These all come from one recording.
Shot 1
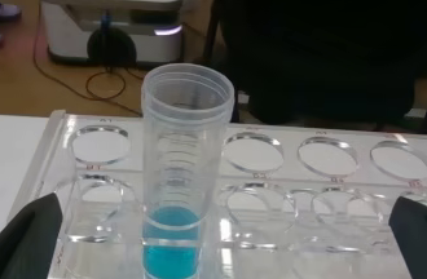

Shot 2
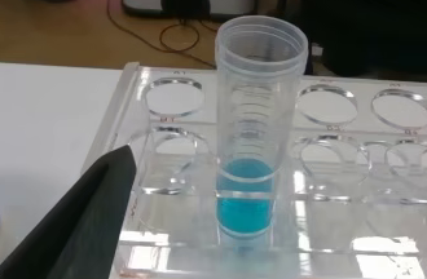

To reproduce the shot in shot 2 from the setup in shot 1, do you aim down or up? down
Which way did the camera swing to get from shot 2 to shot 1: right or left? right
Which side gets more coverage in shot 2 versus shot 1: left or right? left
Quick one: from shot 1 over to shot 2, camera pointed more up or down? down
